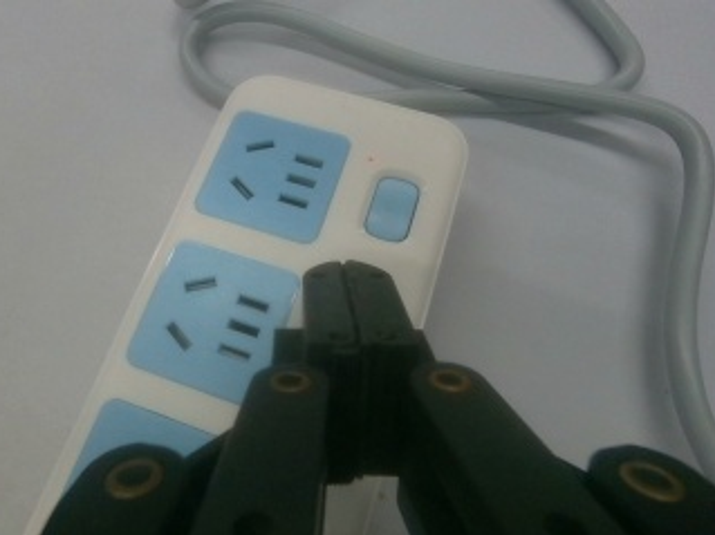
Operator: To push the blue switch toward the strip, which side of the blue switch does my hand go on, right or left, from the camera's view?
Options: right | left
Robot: right
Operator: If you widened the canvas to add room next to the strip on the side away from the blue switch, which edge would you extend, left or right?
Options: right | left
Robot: left
